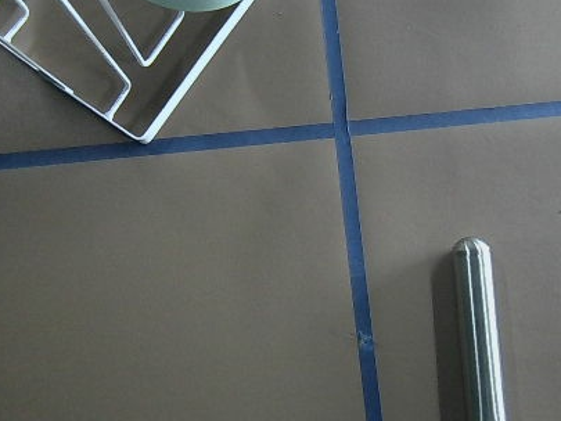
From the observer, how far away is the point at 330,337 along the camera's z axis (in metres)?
0.39

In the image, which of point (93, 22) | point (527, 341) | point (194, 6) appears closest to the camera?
point (194, 6)

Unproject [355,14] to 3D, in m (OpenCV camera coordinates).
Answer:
(0.048, -0.126, 0.414)

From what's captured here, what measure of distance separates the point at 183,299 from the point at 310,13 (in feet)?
0.65

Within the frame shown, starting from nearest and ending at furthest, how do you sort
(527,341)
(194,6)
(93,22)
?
(194,6), (527,341), (93,22)

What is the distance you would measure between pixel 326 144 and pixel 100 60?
0.15 metres

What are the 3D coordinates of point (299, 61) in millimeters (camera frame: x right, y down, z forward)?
(13, -94, 412)

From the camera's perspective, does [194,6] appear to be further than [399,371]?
No

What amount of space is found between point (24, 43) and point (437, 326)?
12.18 inches

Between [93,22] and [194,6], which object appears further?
[93,22]

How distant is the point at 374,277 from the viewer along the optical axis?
0.40 meters

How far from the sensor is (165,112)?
40.3 centimetres

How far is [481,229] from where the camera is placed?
0.40 metres

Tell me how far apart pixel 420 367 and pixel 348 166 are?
133 mm

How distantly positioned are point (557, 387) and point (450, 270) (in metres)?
0.10

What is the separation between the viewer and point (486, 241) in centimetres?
39.7

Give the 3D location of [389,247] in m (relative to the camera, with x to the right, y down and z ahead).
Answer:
(0.068, 0.023, 0.399)

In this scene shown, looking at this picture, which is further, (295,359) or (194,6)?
(295,359)

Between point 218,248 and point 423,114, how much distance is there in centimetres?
15.5

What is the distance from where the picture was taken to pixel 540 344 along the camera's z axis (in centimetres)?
39.0

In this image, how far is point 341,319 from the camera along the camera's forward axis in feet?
1.30

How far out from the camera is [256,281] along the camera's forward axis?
15.71 inches

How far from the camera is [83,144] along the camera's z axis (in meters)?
0.41
